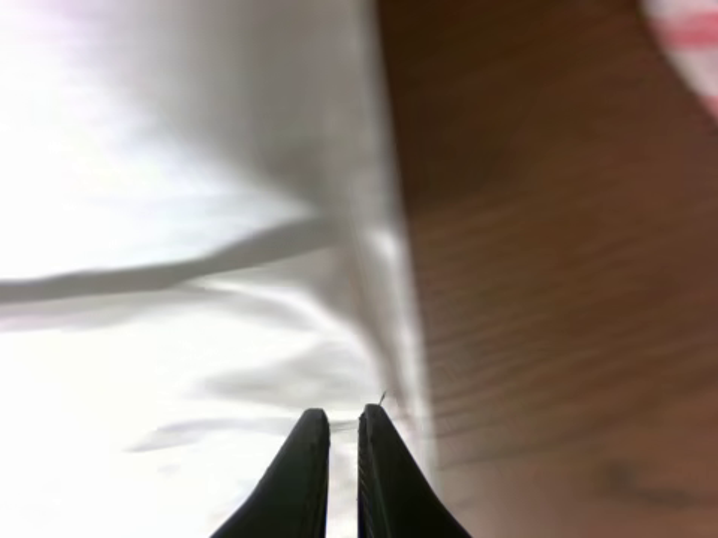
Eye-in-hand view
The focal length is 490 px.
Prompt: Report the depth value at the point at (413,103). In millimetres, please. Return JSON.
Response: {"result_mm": 128}

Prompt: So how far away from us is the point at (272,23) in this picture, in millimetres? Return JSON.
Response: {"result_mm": 118}

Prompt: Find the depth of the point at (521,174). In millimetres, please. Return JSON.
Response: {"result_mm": 138}

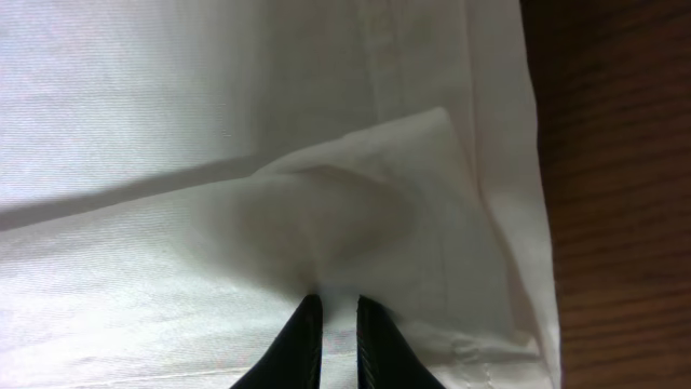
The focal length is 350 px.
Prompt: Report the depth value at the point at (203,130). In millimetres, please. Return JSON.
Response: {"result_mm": 80}

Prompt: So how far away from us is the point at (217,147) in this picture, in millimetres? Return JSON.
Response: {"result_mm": 81}

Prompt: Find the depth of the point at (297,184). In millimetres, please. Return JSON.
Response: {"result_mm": 82}

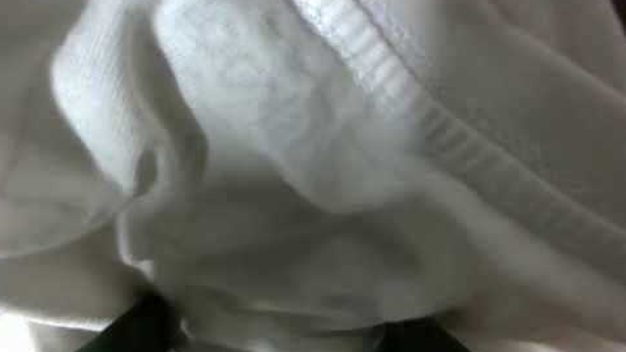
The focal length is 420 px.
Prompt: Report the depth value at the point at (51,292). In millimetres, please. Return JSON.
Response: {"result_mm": 86}

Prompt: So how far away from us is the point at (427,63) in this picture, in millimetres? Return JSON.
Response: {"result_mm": 74}

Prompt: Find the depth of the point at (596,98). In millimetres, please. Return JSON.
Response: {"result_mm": 77}

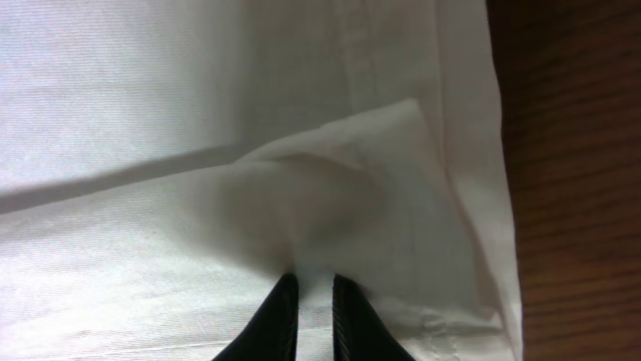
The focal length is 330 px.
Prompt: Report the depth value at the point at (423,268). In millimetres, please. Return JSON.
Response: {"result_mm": 87}

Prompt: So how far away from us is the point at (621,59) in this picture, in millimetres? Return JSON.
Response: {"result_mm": 68}

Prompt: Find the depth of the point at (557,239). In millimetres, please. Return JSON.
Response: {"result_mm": 85}

